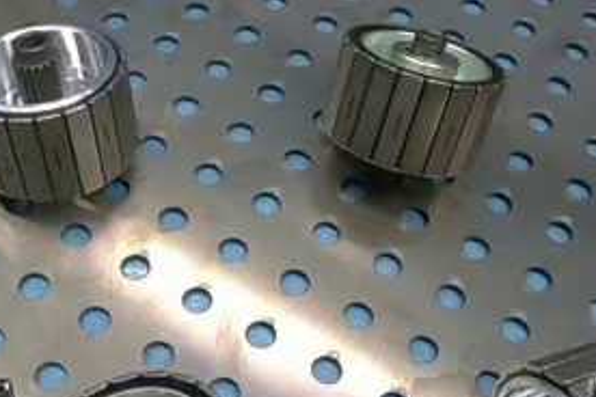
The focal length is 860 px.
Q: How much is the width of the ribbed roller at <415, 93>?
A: Approx. 1.4 in.
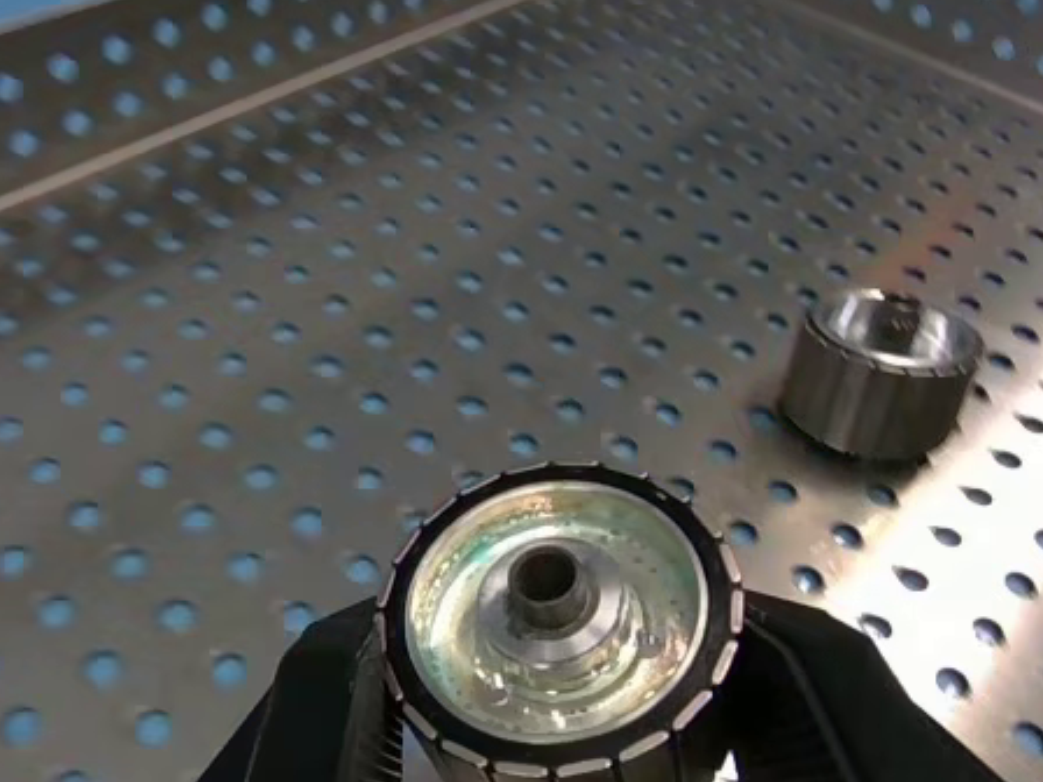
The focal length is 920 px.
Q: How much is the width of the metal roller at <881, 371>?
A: Approx. 1.5 in.
